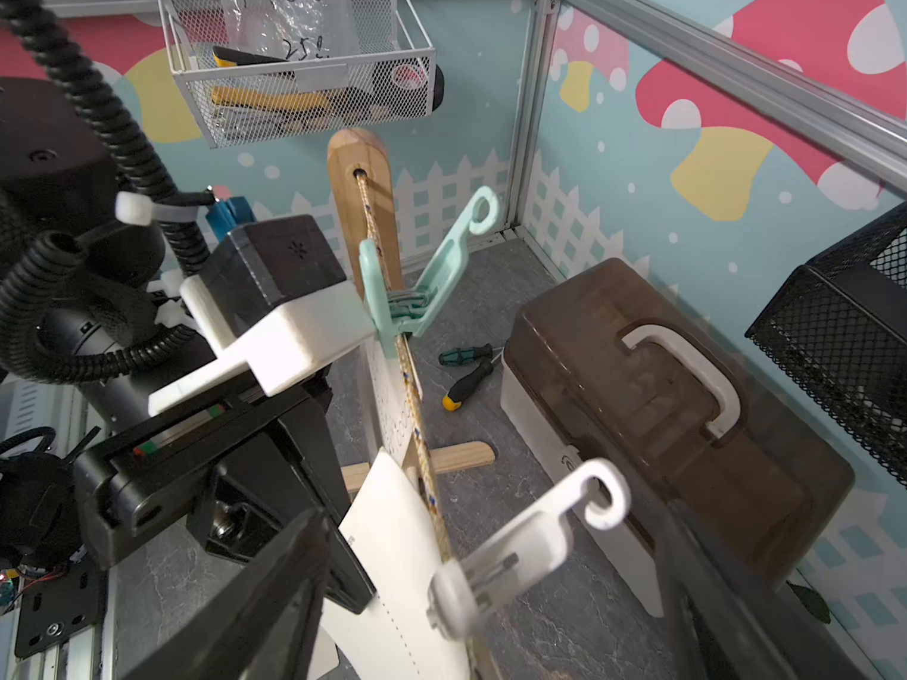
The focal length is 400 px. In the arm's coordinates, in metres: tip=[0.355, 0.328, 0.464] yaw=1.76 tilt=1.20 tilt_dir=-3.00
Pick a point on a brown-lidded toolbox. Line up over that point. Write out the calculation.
Brown-lidded toolbox: at (636, 390)
Going straight down, the gripper lands at: (487, 542)
Error right in the picture ≈ 0.172 m
Error up in the picture ≈ 0.186 m
Picture right, in the arm's axes = (cos(yaw), sin(yaw)) = (cos(1.76), sin(1.76)) = (-0.188, 0.982)
Picture up, in the arm's axes = (-sin(yaw), cos(yaw)) = (-0.982, -0.188)
Move = error right × picture right + error up × picture up = 0.172 × (-0.188, 0.982) + 0.186 × (-0.982, -0.188) = (-0.215, 0.134) m
Goal = tip + move = (0.355, 0.328) + (-0.215, 0.134) = (0.140, 0.462) m
Distance to move = √((-0.215)² + 0.134²) = 0.253 m
Lined up already (within 0.02 m)? 0.253 ≥ 0.02, so no
